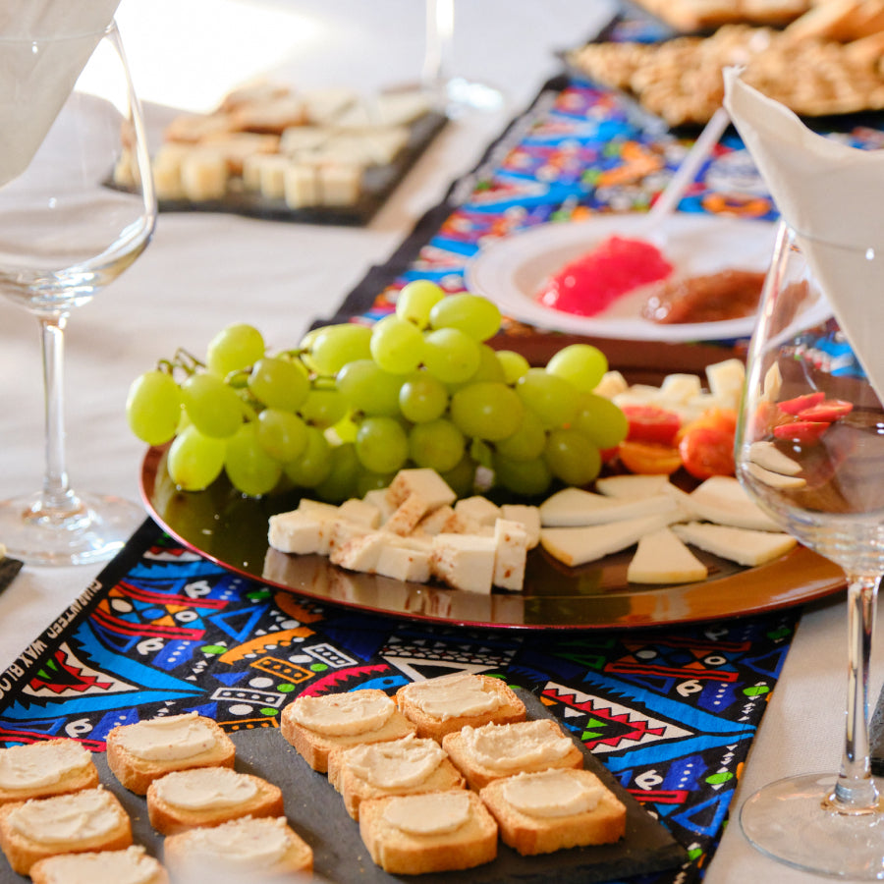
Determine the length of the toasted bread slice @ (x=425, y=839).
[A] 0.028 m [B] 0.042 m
B
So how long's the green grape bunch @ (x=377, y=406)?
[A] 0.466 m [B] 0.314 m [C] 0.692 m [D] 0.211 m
D
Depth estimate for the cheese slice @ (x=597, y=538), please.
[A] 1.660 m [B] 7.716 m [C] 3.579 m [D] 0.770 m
D
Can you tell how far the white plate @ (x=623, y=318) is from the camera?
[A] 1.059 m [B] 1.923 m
A
